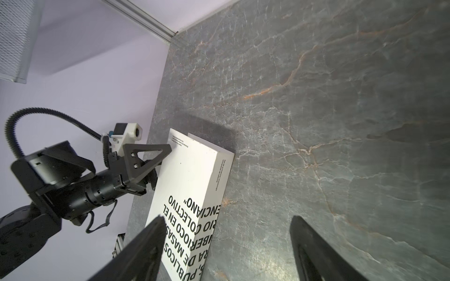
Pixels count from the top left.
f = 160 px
(1) Where's the large white book at (194, 172) relative to the claw, left or right?
Solution: left
(2) Looking down the gripper's axis, how far ahead of the tips is the large white book at (194, 172) in centimeters?
Solution: 15.1
